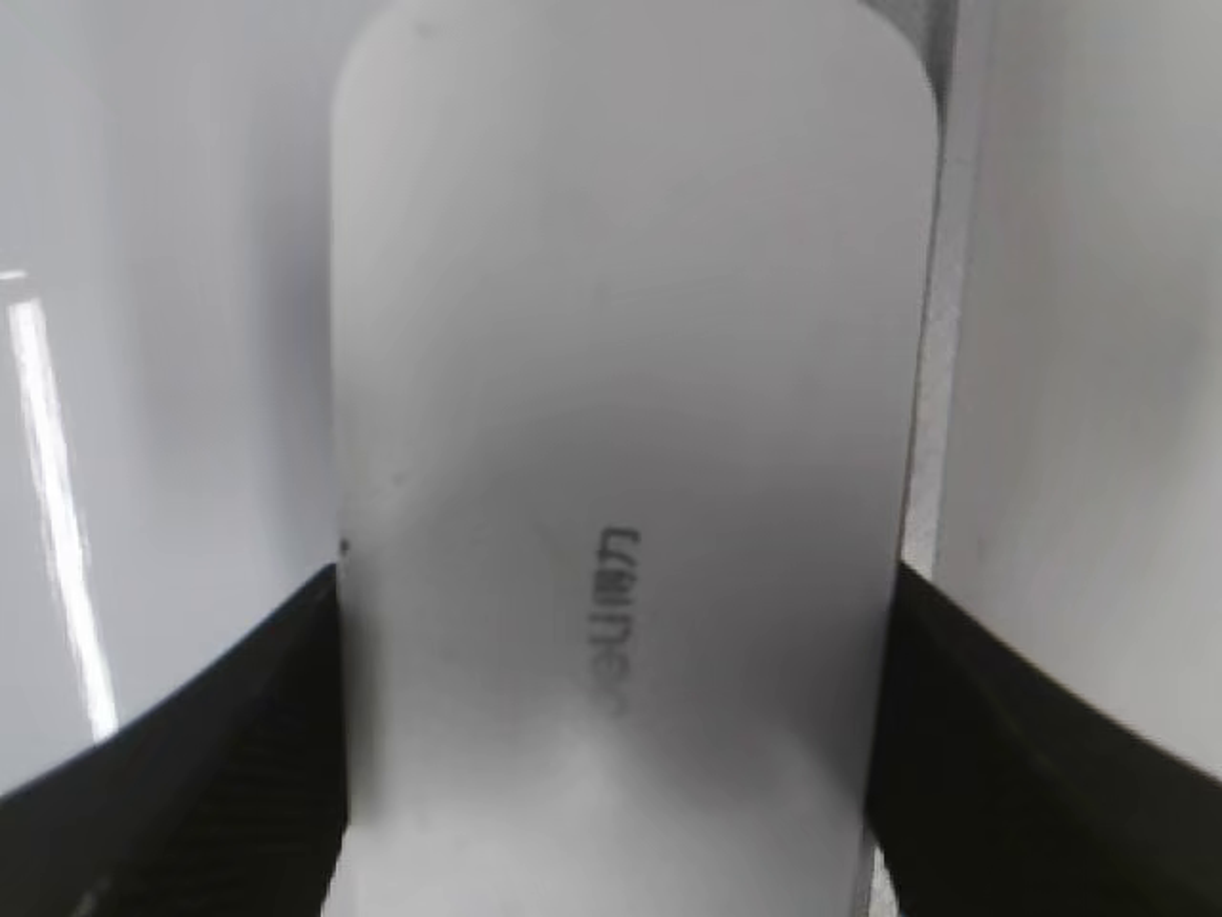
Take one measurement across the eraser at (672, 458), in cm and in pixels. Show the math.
Actual span ≈ 6.0 cm
Edges: (338, 458), (905, 458)
Span in pixels = 905 − 338 = 567 px
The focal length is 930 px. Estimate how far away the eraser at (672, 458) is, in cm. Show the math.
Distance from the camera = focal length × actual span / span in pixels = 930 × 6.0 / 567 = 9.8 cm
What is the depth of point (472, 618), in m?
0.102
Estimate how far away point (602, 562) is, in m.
0.101
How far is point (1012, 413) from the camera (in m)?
0.141
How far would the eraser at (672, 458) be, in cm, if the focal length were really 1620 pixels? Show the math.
Distance from the camera = focal length × actual span / span in pixels = 1620 × 6.0 / 567 = 17.1 cm
